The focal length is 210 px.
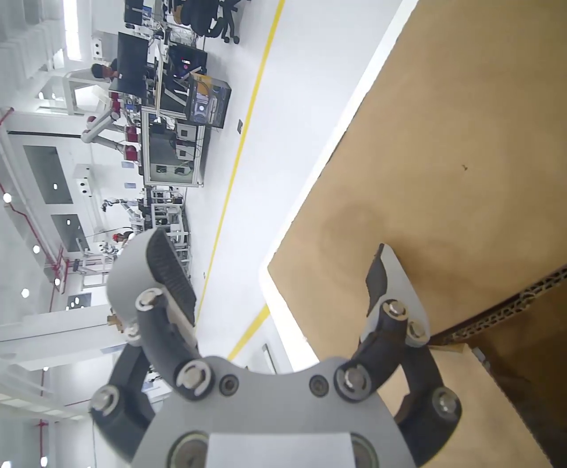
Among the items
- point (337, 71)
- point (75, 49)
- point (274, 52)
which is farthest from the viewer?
point (75, 49)

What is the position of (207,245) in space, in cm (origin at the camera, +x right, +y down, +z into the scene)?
(-111.9, 16.0, 346.1)

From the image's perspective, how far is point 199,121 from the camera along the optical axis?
245.9cm

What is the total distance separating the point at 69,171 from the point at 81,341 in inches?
165.25

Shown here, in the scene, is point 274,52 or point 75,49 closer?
point 274,52

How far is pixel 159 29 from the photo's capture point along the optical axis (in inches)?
140.68

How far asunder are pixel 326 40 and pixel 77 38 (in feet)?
20.68

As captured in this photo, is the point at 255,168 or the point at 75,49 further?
the point at 75,49

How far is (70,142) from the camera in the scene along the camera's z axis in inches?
193.35

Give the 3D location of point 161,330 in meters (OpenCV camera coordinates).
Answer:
(-0.039, 0.033, 0.072)

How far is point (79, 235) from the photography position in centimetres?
550.8

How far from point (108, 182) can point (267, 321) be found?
6.02m

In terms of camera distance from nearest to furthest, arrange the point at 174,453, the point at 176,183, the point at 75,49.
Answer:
the point at 174,453
the point at 176,183
the point at 75,49

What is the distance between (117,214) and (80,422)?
18.508 ft

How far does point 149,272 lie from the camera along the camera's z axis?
0.08 meters

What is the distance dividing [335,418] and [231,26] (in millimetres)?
2891

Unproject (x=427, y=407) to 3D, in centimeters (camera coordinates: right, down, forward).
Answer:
(4.8, 5.5, 6.2)

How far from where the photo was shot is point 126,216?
17.102ft

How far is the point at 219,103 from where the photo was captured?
7.721 feet

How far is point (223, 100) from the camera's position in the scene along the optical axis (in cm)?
233.5

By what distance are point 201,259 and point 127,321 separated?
4.10 meters

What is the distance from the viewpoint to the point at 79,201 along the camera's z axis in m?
5.37

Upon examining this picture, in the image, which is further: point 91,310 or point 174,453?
point 91,310
